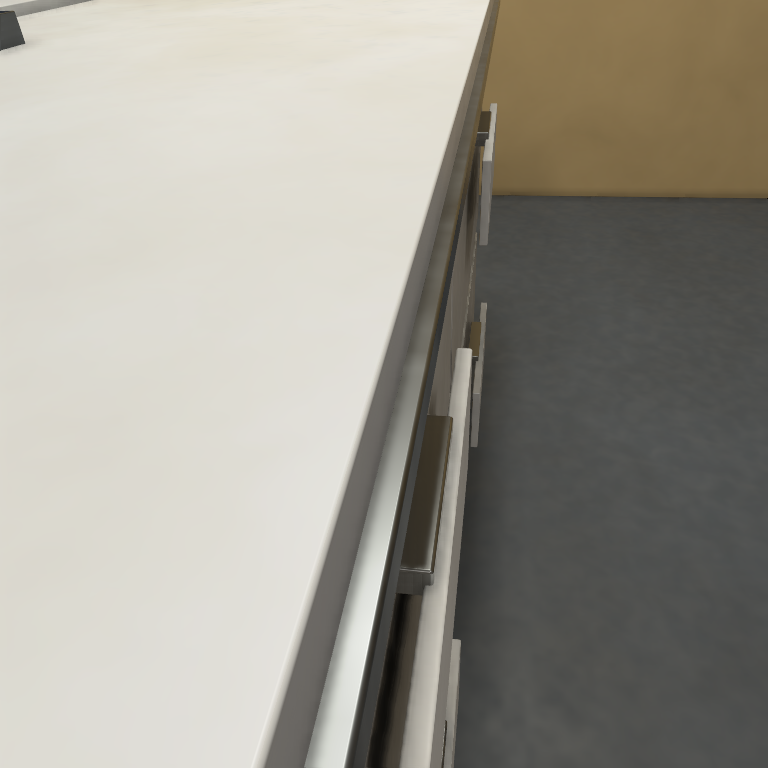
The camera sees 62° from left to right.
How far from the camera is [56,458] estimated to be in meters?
0.17

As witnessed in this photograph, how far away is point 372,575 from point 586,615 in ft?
3.48

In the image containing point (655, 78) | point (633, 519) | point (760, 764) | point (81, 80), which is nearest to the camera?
point (81, 80)

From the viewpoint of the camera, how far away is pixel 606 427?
150.7 centimetres

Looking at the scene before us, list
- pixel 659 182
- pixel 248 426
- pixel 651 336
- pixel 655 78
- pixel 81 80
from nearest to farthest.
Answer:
pixel 248 426 → pixel 81 80 → pixel 651 336 → pixel 655 78 → pixel 659 182

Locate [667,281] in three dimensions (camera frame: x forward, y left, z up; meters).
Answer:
(2.066, -0.911, 0.329)

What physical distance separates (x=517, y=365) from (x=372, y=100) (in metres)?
1.30

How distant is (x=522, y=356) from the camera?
69.34 inches

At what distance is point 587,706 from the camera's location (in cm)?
98.5

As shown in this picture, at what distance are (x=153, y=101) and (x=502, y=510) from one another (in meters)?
1.02

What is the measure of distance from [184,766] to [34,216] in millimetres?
298

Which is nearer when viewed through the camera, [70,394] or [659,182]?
[70,394]

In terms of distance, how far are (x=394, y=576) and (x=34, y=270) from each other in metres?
0.20

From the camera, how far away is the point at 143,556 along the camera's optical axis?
5.70 inches

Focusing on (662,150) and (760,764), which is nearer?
(760,764)

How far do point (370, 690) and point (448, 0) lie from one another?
1.11 meters

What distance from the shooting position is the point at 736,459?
1401 millimetres

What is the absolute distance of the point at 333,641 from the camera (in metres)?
0.16

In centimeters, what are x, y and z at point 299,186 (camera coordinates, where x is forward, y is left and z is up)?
(34.1, 4.5, 10.5)

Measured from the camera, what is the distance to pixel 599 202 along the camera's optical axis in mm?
2638

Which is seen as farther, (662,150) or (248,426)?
(662,150)

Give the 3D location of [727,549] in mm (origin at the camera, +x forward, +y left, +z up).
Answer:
(1209, -646, -311)

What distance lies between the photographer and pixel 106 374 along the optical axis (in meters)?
0.20
